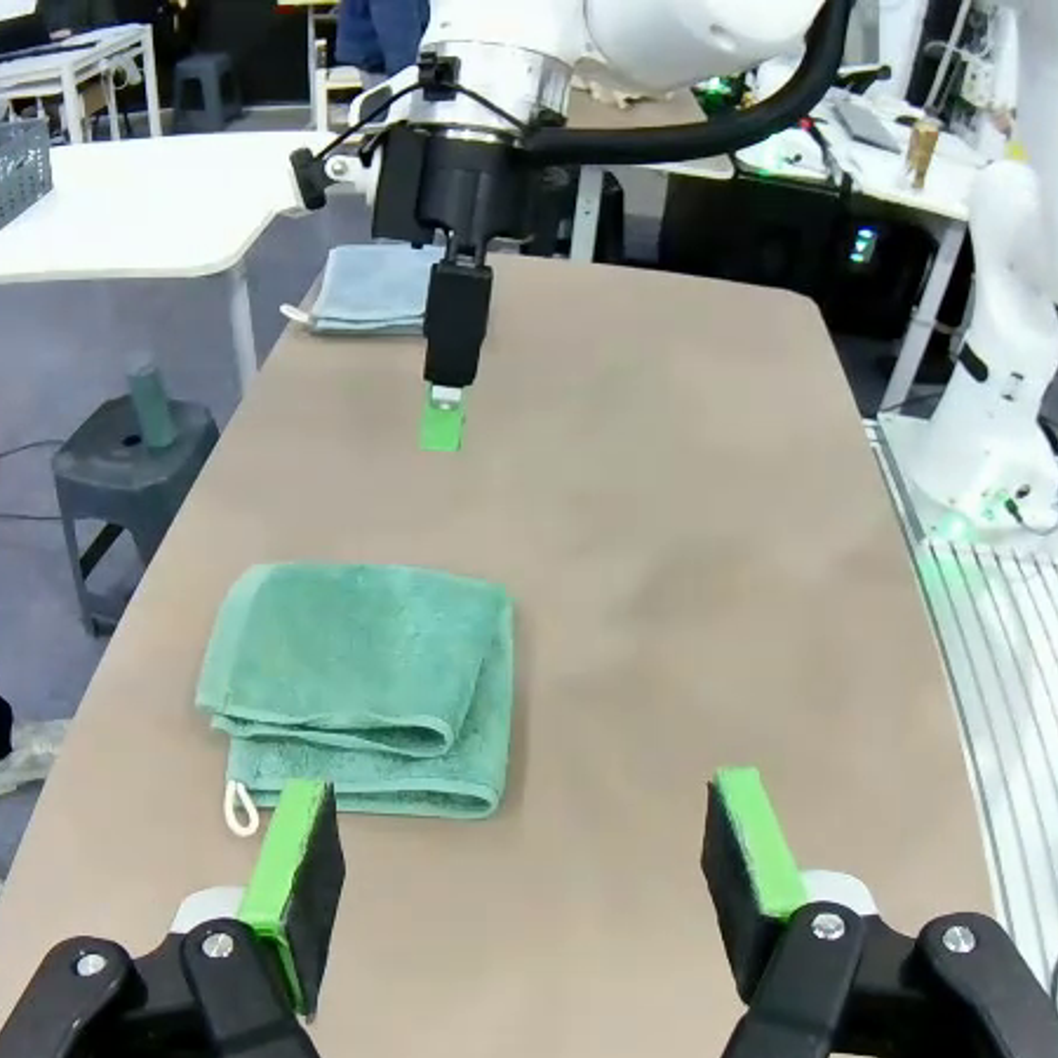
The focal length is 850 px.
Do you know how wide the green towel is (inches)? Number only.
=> 7.7
